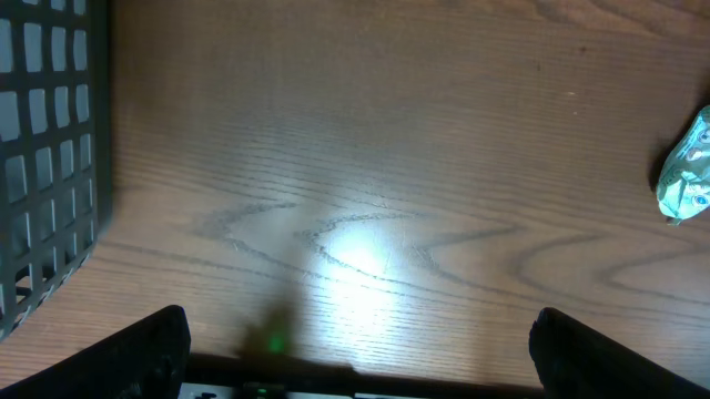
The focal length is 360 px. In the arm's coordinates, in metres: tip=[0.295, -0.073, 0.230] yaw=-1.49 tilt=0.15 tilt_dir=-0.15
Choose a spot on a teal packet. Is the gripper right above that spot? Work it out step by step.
Teal packet: at (683, 182)
Spot straight below the gripper: (348, 155)
Offset right in the picture ≈ 0.282 m
Offset up in the picture ≈ -0.012 m
Picture right, in the arm's axes = (cos(yaw), sin(yaw)) = (cos(-1.49), sin(-1.49)) = (0.081, -0.997)
Picture up, in the arm's axes = (-sin(yaw), cos(yaw)) = (0.997, 0.081)
Move = offset right * picture right + offset up * picture up = 0.282 * (0.081, -0.997) + (-0.012) * (0.997, 0.081) = (0.011, -0.282) m
New position = tip + move = (0.295, -0.073) + (0.011, -0.282) = (0.306, -0.355) m
Distance to move = sqrt(0.011^2 + (-0.282)^2) = 0.282 m
Lined up (within 0.02 m)? 0.282 >= 0.02, so no
